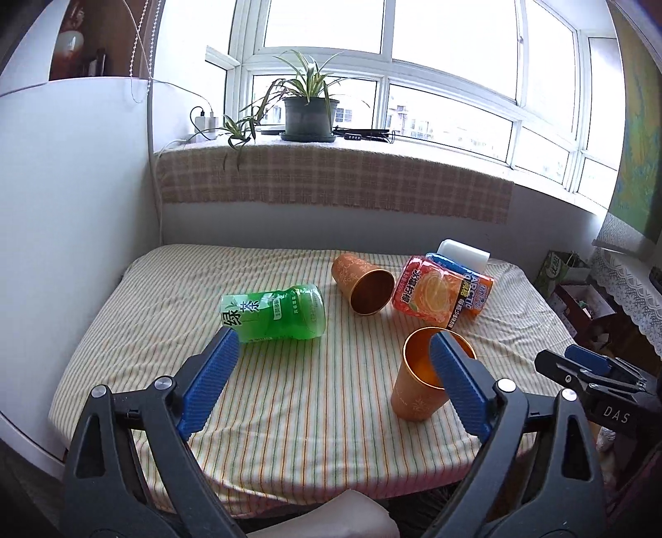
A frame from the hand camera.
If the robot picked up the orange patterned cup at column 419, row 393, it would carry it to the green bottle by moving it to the left in the frame.
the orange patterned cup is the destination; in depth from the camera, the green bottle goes closer
